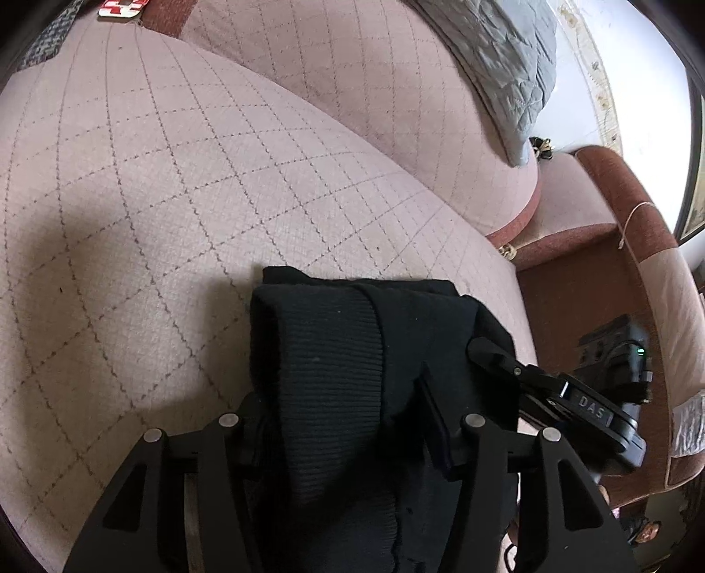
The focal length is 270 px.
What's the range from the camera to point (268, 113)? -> 18.1 centimeters
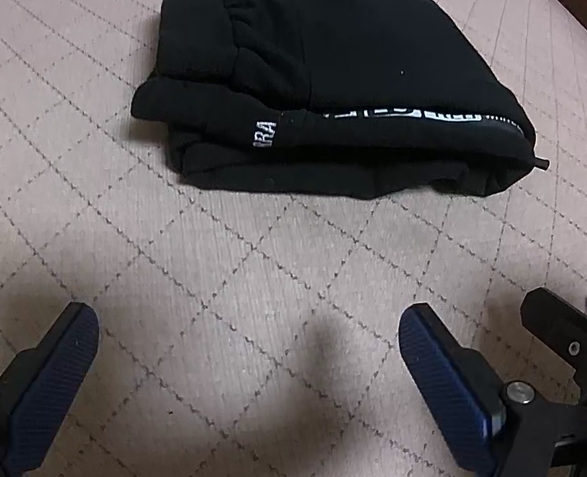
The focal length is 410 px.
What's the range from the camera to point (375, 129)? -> 16.5 centimeters
